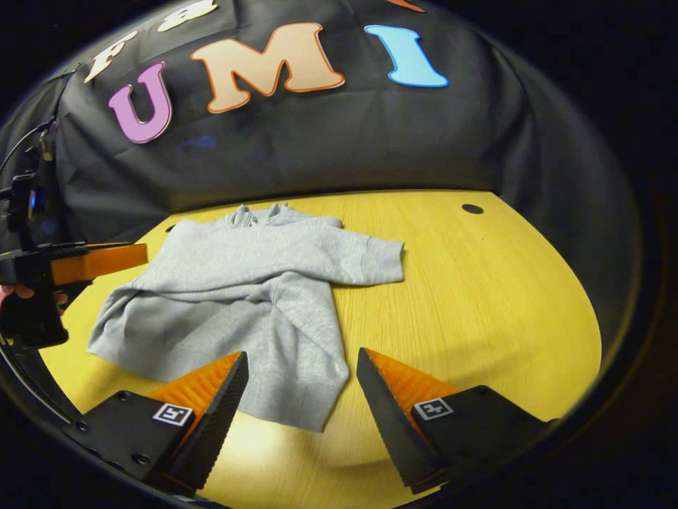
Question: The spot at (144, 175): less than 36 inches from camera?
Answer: Yes.

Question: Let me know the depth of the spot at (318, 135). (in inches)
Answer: 20 inches.

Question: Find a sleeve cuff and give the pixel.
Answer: (386, 261)

